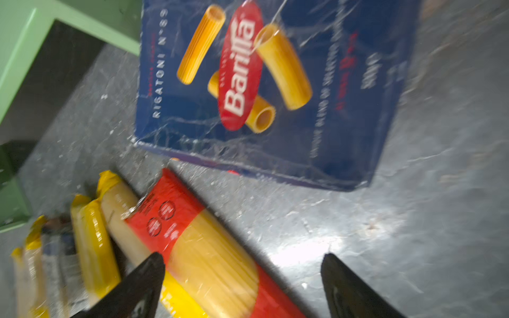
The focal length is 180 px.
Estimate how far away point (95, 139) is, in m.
0.300
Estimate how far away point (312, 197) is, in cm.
18.8
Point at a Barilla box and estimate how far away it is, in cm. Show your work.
Location: (271, 82)
Edges: (139, 79), (399, 96)
Apparent size = √((399 − 139)² + (96 − 79)²) = 261 px
Real size ≈ 20.1 cm
Depth = focal length × real size ÷ apparent size = 180 × 20.1 ÷ 261 = 13.9 cm
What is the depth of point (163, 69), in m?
0.161
